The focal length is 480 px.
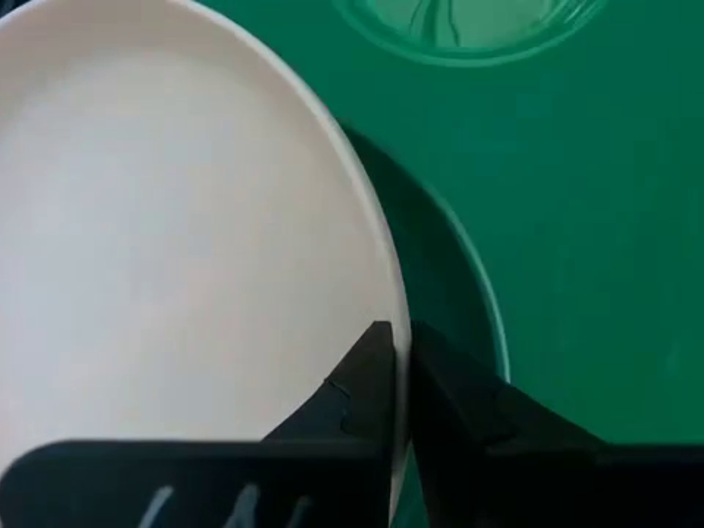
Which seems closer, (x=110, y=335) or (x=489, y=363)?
(x=110, y=335)

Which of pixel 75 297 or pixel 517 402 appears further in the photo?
pixel 75 297

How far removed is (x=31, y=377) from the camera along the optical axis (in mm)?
172

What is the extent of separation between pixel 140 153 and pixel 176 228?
25mm

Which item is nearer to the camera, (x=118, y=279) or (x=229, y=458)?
(x=229, y=458)

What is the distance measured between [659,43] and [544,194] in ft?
0.310

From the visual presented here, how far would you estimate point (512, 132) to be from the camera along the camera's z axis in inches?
8.75

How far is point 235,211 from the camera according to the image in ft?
0.441

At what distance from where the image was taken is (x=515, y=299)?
0.206 metres

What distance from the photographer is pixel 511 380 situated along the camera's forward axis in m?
0.200

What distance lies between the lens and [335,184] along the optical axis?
115 mm

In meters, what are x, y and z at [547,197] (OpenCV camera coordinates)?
(0.089, -0.030, 0.214)

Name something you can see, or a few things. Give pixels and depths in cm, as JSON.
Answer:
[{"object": "white plate", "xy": [134, 251], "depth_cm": 15.4}]

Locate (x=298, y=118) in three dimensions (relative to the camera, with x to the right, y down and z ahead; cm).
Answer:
(-1.3, -3.5, 11.4)

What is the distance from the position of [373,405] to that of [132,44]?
0.407ft

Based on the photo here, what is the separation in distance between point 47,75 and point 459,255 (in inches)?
6.54

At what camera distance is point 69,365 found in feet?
0.551

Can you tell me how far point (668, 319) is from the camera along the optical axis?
0.646 feet
